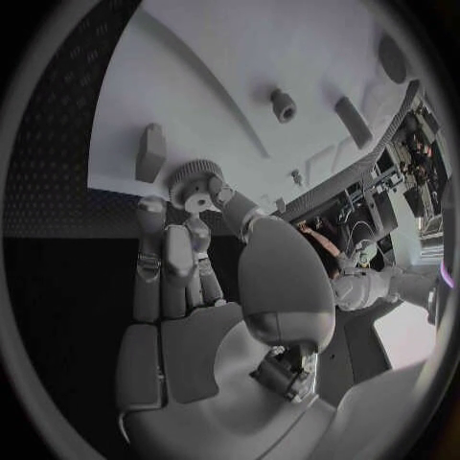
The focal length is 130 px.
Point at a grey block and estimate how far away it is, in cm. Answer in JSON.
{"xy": [150, 154], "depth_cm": 5.7}
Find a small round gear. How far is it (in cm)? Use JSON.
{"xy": [196, 181], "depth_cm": 11.3}
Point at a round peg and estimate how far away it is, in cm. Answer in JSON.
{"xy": [283, 104], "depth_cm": 5.5}
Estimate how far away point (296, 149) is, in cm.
13.3
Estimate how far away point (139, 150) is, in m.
0.066
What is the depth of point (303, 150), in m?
0.141
